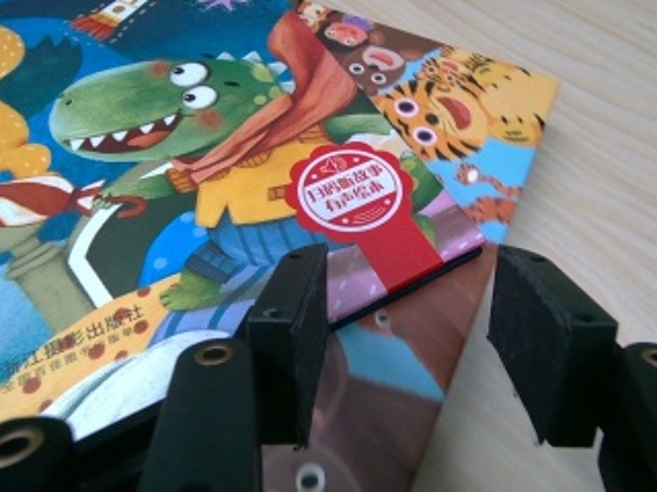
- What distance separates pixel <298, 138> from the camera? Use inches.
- Close to 6.2in.
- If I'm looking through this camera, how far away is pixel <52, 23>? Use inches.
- Around 7.7in.
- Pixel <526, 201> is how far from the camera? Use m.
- That's 0.169m.
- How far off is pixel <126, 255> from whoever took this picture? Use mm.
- It's about 137mm away.
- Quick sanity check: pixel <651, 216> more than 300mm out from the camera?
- no
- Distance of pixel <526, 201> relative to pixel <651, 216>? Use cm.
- Looks like 4.9cm.
